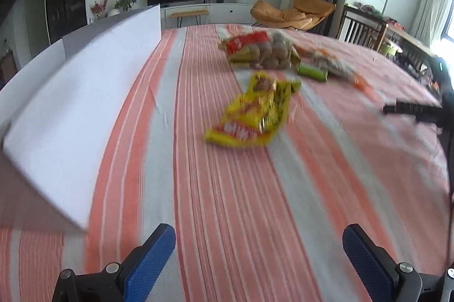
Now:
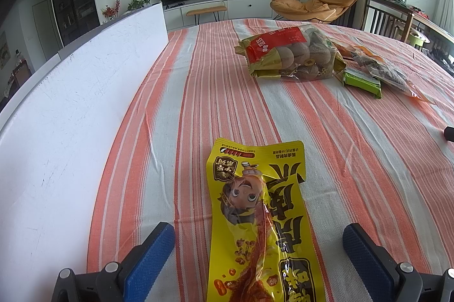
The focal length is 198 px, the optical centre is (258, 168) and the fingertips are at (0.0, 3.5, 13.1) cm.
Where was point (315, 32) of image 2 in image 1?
[278, 35]
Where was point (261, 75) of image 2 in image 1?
[235, 63]
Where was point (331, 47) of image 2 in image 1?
[288, 46]
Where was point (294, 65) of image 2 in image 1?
[260, 57]
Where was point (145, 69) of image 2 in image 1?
[145, 57]
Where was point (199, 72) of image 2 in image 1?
[189, 61]
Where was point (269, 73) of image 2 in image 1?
[241, 62]
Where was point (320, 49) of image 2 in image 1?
[280, 46]
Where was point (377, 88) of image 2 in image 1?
[323, 76]
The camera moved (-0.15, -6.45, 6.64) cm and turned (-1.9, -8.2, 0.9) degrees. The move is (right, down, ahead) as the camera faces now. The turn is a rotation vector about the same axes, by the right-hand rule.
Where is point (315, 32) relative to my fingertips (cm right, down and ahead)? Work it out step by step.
In image 1: (278, 35)
Lens distortion: too large to triangulate
Estimated depth: about 18.7 cm
Right of the camera: about 6.8 cm
Down from the camera: about -16.1 cm
Offset = (right, down, depth) - fingertips = (6.8, -16.1, 18.7) - (0.0, 3.5, 13.1) = (6.8, -19.6, 5.6) cm
Between the fingers? no
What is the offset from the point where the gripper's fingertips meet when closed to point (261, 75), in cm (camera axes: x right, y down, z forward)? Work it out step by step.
In image 1: (235, 63)
Lens distortion: too large to triangulate
Estimated depth: about 18.7 cm
Right of the camera: about 0.3 cm
Down from the camera: about -9.6 cm
Offset = (right, down, depth) - fingertips = (0.3, -9.6, 18.7) - (0.0, 3.5, 13.1) = (0.3, -13.1, 5.6) cm
Between the fingers? no
